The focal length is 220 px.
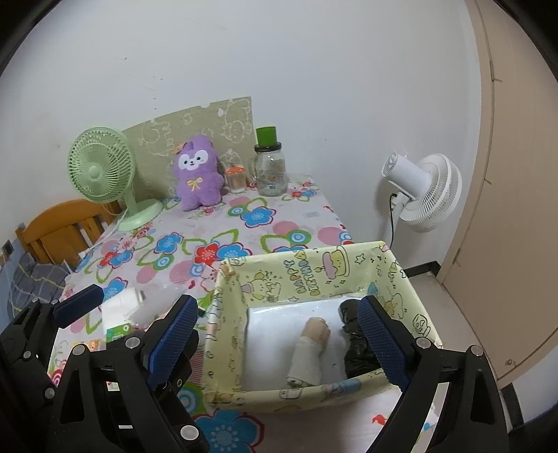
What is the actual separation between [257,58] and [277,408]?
0.75m

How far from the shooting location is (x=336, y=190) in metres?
0.76

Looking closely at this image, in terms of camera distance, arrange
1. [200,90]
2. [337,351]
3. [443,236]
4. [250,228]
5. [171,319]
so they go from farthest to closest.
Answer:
[443,236], [200,90], [250,228], [337,351], [171,319]

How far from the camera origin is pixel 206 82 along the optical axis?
49.5 centimetres

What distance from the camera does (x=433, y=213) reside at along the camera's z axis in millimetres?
514

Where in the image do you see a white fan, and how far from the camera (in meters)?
[423, 190], 0.563 meters

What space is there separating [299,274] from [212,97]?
1.936ft

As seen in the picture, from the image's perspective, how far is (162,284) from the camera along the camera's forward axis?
0.35m

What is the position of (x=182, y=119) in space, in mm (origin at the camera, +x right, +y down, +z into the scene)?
(-296, -374, 552)

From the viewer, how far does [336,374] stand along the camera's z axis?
200 mm

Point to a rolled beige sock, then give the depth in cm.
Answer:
(309, 348), 22.0 cm

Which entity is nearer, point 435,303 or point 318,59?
point 318,59

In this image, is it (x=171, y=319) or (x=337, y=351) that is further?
(x=337, y=351)

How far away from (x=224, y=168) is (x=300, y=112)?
0.30 m

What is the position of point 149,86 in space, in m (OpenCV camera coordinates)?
(-0.401, -0.480, 0.458)

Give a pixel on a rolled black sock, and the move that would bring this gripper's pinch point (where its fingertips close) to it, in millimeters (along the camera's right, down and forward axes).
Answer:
(355, 344), offset (83, 77, 70)

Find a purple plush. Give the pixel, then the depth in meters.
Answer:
(196, 172), 0.546 meters

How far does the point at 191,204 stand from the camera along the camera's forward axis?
22.33 inches

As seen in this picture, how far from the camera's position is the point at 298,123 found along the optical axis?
2.004ft

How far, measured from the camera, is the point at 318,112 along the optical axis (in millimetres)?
591

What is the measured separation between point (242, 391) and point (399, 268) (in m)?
0.22

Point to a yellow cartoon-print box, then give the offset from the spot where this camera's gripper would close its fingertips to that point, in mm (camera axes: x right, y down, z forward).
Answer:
(303, 275), offset (30, 7, 124)
